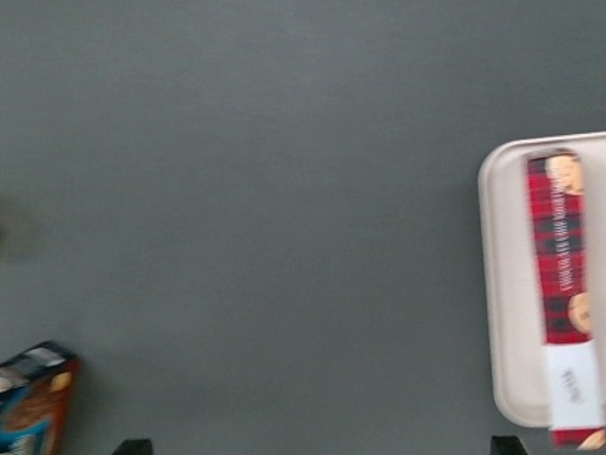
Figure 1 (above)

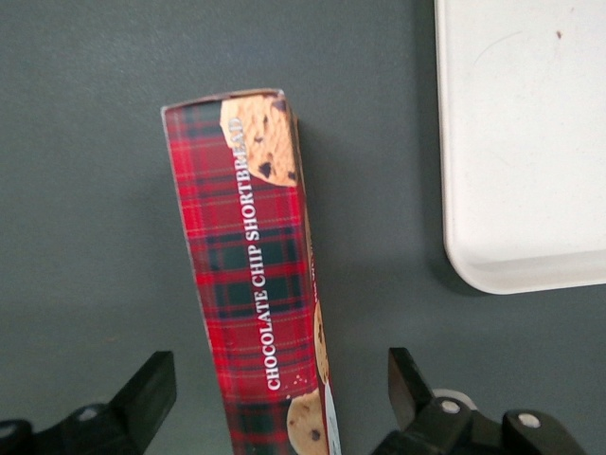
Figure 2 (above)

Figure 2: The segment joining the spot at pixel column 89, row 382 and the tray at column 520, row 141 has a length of 28.8 centimetres.
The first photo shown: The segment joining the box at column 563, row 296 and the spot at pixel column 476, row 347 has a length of 13.7 centimetres.
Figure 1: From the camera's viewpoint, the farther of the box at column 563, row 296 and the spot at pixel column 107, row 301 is the spot at pixel column 107, row 301.
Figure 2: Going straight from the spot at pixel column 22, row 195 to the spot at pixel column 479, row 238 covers 25.7 centimetres.
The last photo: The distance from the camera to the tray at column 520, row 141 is 20.2 centimetres.
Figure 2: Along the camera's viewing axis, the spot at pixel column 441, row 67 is 19.1 centimetres out.
